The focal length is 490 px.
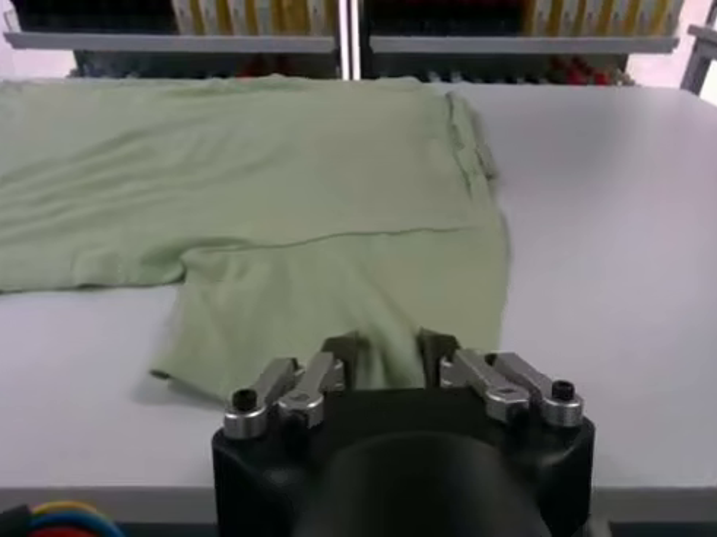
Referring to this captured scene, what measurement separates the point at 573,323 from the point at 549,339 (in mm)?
23

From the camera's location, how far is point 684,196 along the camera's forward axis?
0.399 meters

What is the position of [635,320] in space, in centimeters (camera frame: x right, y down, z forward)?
(16.9, 3.2, 27.9)

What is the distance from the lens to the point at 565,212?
1.253 ft

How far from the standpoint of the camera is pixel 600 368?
0.252 meters

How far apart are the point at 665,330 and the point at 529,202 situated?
161mm

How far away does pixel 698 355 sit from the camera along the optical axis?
0.833ft

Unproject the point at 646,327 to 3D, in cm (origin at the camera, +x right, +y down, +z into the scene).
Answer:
(17.3, 3.5, 27.4)

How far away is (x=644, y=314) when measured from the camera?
283 millimetres

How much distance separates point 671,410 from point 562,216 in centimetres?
18.7

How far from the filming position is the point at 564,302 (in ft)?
0.971

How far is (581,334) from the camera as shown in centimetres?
27.3

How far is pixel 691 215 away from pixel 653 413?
0.746 ft

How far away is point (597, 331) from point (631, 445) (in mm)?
76

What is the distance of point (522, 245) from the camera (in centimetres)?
34.7

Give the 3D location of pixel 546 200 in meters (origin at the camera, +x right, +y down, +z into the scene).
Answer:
(0.160, -0.058, 0.398)

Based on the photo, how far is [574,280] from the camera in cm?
31.3
